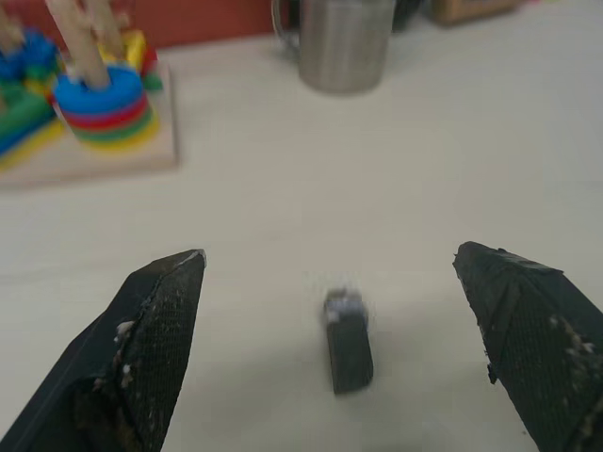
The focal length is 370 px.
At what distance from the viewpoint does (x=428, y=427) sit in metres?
0.15

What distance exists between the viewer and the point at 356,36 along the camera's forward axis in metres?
0.29

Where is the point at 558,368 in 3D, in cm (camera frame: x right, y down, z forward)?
(4.6, 2.4, 6.5)

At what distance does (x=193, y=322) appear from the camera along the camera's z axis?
9.6cm

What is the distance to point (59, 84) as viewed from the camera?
0.811 feet

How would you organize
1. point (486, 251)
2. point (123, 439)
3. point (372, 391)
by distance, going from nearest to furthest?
point (123, 439)
point (486, 251)
point (372, 391)

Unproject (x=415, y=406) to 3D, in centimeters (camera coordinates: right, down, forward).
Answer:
(4.9, 7.4, 15.6)

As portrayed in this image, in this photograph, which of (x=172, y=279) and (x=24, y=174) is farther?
(x=24, y=174)

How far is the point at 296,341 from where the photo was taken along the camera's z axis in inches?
7.09

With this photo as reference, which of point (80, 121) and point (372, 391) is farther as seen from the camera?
point (80, 121)

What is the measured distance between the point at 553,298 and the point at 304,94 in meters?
0.32

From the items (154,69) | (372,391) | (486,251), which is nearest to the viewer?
(486,251)

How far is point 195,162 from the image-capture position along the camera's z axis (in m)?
0.28

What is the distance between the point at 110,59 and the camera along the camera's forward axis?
0.27 m

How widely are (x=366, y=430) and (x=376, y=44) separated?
0.28m

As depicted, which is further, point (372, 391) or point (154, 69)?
point (154, 69)

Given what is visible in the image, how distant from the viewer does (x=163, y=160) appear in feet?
0.87

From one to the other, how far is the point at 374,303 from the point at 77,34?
0.23m

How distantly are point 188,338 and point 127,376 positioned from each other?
30 mm

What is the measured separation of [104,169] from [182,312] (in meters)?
0.21

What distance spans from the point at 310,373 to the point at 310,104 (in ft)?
0.81

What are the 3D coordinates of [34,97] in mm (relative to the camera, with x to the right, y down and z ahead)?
(-190, -95, 266)

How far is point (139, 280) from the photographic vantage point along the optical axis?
0.07 metres
